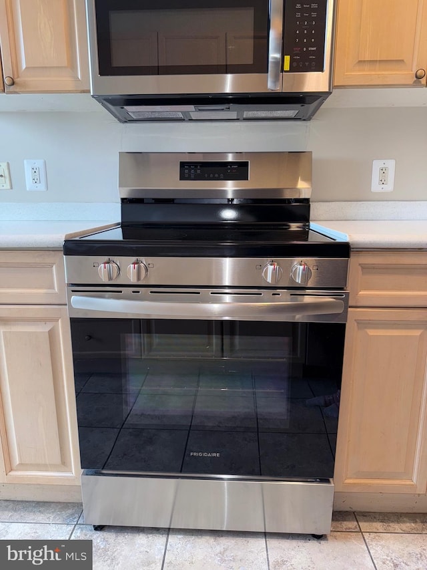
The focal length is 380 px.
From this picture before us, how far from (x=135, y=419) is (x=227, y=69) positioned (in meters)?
1.07

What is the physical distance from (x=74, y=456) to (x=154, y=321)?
542 millimetres

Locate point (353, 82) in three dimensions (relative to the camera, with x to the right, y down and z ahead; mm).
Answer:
(438, -631, 1173)

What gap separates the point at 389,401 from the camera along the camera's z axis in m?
1.11

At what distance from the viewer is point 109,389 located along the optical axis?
1093 millimetres

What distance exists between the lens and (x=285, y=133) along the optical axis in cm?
147

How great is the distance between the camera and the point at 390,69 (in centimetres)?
116

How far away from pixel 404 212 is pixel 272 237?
2.31 ft

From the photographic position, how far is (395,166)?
1483 mm

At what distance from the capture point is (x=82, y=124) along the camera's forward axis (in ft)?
4.96

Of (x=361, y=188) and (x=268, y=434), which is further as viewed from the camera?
(x=361, y=188)

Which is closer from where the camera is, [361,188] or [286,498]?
[286,498]

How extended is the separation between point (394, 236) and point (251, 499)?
2.84 feet

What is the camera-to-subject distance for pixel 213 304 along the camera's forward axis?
3.32ft

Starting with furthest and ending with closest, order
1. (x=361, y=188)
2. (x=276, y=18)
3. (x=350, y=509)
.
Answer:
(x=361, y=188), (x=350, y=509), (x=276, y=18)

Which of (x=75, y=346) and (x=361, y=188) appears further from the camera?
(x=361, y=188)

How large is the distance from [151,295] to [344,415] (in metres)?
0.67

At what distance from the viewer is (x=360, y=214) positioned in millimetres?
1503

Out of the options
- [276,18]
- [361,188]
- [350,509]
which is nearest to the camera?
[276,18]

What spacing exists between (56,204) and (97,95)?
0.56 meters

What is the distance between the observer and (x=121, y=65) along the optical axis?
1.12 metres

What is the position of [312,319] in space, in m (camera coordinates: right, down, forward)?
(0.27, 0.09, 1.02)

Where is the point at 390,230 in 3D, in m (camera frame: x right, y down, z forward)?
(0.53, -0.16, 1.12)
